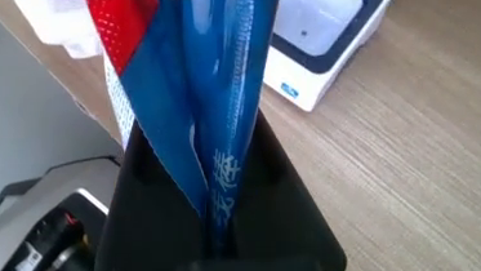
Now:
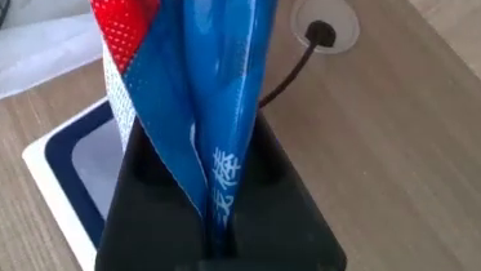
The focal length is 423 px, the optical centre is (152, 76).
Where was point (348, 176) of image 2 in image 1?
out of view
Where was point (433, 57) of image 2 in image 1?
out of view
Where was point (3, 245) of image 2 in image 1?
hidden
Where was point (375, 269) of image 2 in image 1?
out of view
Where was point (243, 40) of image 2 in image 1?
on the gripper
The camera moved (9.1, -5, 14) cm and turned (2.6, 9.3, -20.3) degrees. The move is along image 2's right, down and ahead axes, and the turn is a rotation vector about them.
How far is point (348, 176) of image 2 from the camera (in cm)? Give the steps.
In image 1: out of view, so can't triangulate
Depth ~ 31.0 cm
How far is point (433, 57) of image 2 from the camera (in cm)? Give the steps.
In image 1: out of view, so can't triangulate
Depth ~ 34.6 cm
